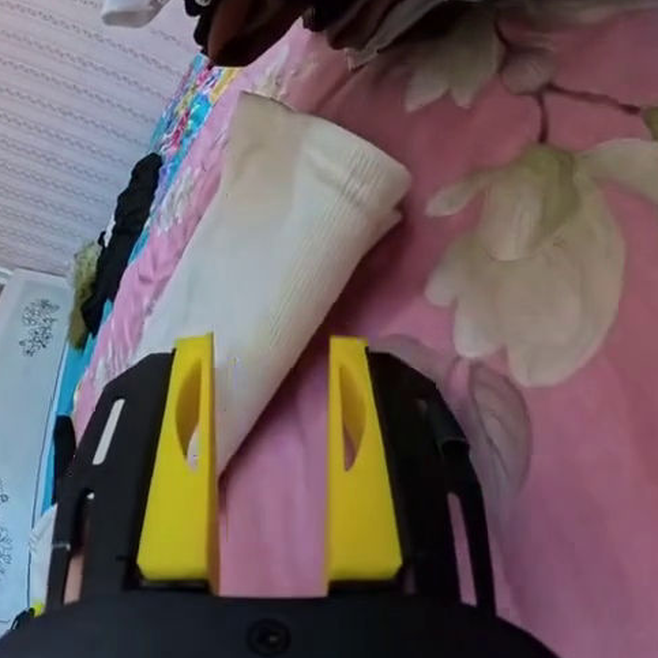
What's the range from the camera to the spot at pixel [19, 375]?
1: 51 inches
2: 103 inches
1
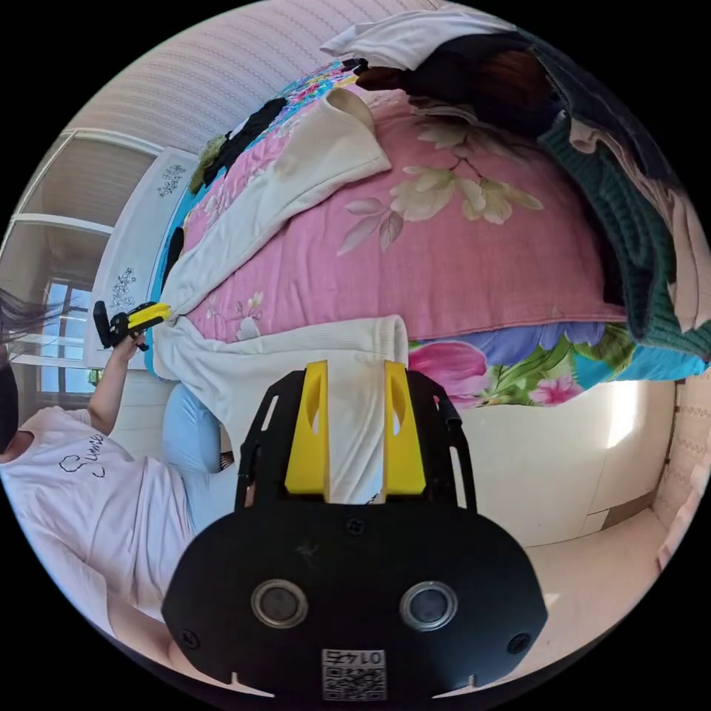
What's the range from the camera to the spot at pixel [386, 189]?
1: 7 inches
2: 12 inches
1
